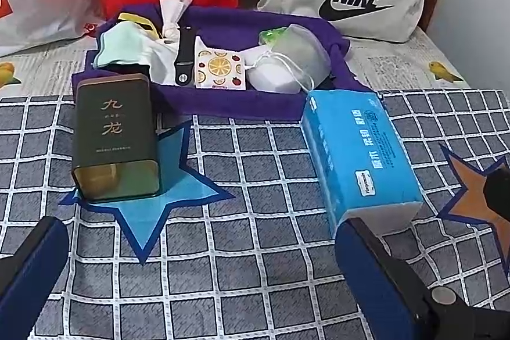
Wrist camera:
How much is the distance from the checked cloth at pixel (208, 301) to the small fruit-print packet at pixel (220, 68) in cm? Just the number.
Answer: 27.6
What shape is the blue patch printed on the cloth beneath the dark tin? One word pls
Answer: Star
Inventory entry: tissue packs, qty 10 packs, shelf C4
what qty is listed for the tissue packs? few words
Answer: 10 packs
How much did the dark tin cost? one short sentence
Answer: I can't tell the tin's price from the photo.
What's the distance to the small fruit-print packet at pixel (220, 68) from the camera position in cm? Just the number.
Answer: 44.3
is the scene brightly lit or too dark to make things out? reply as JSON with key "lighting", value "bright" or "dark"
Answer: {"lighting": "bright"}
